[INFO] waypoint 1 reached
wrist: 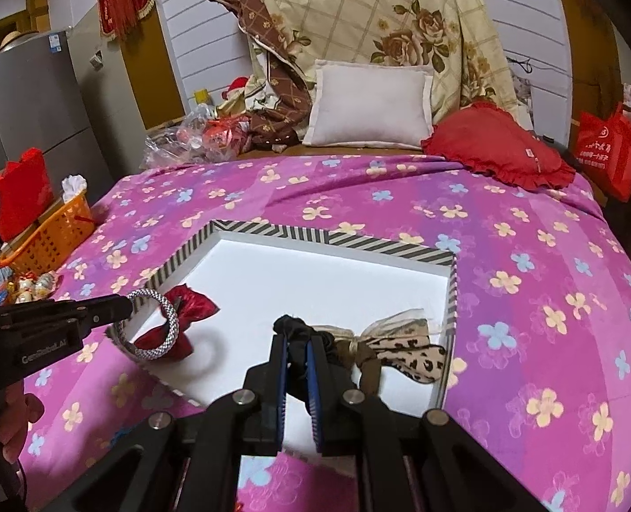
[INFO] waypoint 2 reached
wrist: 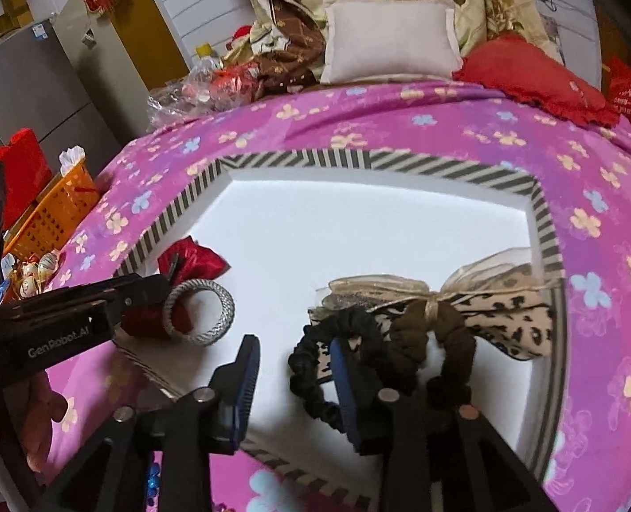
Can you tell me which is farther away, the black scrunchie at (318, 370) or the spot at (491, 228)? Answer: Probably the spot at (491, 228).
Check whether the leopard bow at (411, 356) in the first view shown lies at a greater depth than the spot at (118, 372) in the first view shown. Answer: Nope
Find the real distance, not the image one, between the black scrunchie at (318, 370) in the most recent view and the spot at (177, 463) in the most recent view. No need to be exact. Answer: Around 10 cm, point to point.
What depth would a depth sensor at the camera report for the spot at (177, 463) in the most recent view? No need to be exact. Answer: Somewhere near 4 cm.
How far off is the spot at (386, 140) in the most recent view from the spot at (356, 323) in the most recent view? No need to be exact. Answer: My estimate is 26 cm.
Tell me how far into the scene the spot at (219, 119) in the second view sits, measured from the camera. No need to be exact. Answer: The camera is 58 cm from the spot at (219, 119) in the second view.
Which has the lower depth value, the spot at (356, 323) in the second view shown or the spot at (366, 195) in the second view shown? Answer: The spot at (356, 323) in the second view shown, by the look of it.
